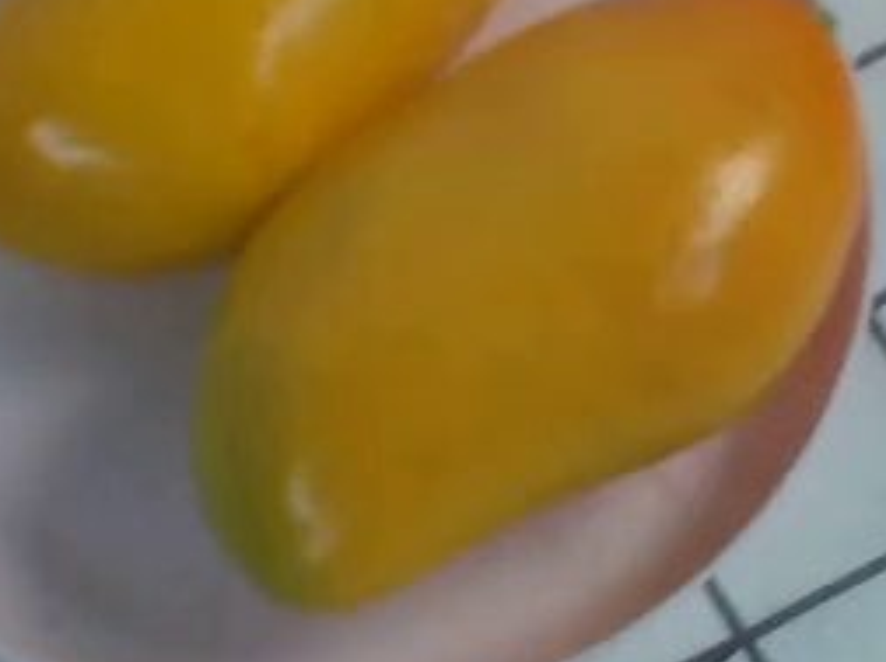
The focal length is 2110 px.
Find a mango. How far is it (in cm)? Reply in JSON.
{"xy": [551, 278], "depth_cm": 29.8}
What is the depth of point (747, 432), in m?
0.347
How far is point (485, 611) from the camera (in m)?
0.340
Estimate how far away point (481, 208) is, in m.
0.302
